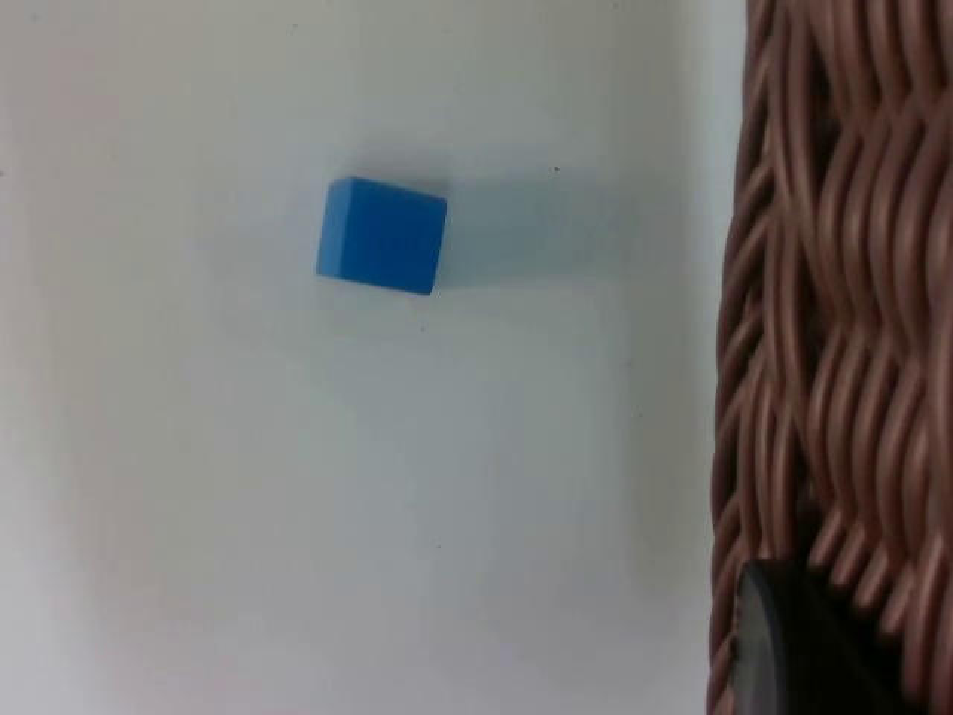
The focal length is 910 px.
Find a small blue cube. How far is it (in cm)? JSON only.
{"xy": [383, 237], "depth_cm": 26.1}
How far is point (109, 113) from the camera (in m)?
0.258
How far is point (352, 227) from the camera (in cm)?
25.7
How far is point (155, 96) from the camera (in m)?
0.262
